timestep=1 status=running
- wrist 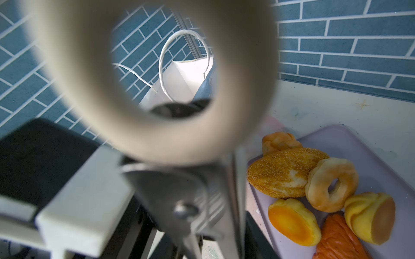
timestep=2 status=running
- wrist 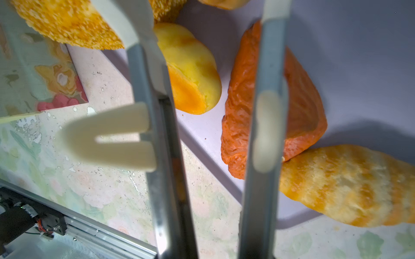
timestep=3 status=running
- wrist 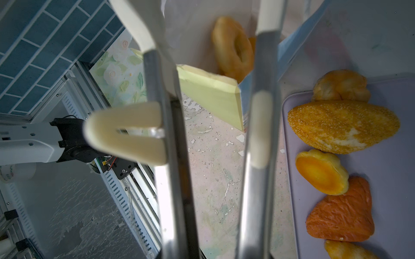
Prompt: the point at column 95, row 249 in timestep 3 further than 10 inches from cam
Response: yes

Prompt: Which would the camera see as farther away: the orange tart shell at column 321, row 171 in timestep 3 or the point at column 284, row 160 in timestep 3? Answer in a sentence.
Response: Seen from the camera, of the orange tart shell at column 321, row 171 in timestep 3 and the point at column 284, row 160 in timestep 3 the further one is the point at column 284, row 160 in timestep 3.

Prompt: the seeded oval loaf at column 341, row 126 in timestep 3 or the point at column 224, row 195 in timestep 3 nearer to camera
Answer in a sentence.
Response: The nearer to the camera, of the seeded oval loaf at column 341, row 126 in timestep 3 and the point at column 224, row 195 in timestep 3, is the seeded oval loaf at column 341, row 126 in timestep 3.

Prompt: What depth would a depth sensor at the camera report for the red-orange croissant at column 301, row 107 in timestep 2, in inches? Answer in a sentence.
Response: Relative to the camera, the red-orange croissant at column 301, row 107 in timestep 2 sits at a depth of 4 inches.

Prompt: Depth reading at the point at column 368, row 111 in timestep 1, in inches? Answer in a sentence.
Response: The camera sees the point at column 368, row 111 in timestep 1 at a depth of 15 inches.

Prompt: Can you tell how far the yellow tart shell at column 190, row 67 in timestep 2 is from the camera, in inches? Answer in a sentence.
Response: The scene depth at the yellow tart shell at column 190, row 67 in timestep 2 is 4 inches.

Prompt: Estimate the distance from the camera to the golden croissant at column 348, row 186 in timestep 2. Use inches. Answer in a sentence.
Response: Looking through the camera, the golden croissant at column 348, row 186 in timestep 2 is about 5 inches away.

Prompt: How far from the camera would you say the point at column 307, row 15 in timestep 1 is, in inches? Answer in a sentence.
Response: From the lens, the point at column 307, row 15 in timestep 1 is about 14 inches away.

